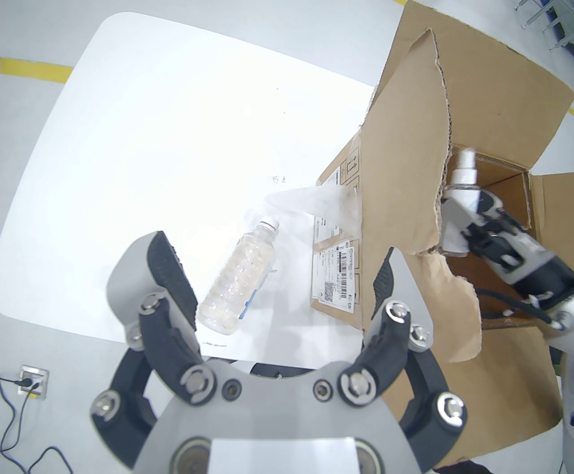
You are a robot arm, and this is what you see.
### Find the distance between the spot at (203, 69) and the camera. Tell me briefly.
The spot at (203, 69) has a depth from the camera of 15.4 in.

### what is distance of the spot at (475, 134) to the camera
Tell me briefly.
The estimated depth of the spot at (475, 134) from the camera is 10.2 in.

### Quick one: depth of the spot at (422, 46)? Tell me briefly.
The spot at (422, 46) appears at a camera distance of 5.3 in.

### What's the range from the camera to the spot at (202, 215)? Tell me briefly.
Looking through the camera, the spot at (202, 215) is about 14.0 in away.

